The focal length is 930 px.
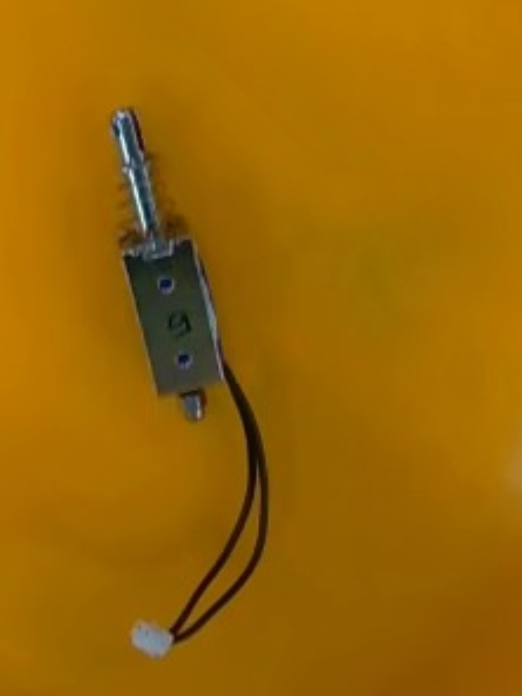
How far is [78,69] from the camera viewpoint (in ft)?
0.543

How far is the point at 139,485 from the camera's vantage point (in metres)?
0.203

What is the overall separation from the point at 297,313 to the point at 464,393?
0.042 meters

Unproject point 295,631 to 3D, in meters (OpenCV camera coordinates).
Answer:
(0.007, 0.067, 0.226)

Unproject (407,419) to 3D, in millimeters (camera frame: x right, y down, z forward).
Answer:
(31, 15, 208)

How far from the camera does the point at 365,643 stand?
231mm

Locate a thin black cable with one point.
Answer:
(248, 518)

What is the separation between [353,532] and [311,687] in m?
0.045

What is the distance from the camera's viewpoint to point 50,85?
16.6 centimetres

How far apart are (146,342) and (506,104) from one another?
8.3 cm

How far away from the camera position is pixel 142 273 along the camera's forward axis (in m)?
0.168

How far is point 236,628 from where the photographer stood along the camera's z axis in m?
0.223

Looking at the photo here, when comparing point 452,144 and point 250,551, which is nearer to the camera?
point 452,144

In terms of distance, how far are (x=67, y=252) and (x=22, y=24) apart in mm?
44

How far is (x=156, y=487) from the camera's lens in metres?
0.204

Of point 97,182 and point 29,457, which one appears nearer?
point 97,182

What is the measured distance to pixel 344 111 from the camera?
0.178 meters
